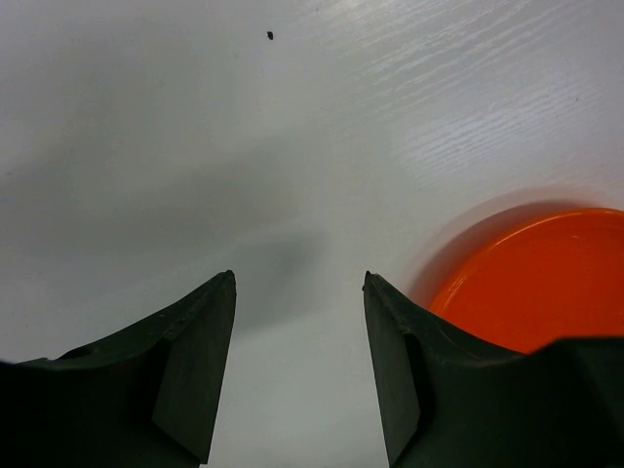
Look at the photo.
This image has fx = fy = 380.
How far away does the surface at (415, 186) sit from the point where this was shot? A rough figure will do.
183 millimeters

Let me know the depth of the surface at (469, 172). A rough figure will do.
183 millimeters

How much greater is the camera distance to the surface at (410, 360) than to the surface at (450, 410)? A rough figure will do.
21 millimeters

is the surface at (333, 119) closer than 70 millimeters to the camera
no

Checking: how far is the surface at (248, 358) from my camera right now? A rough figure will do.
223 millimeters

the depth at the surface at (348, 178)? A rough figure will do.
177 millimeters

